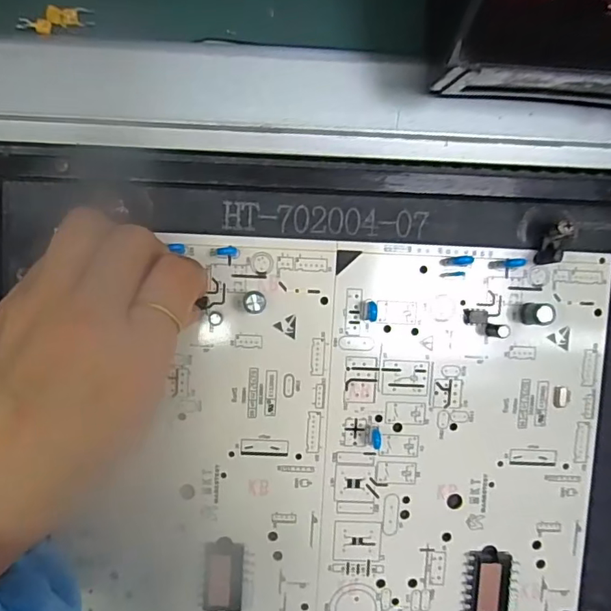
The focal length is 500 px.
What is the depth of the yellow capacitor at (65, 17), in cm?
22.2
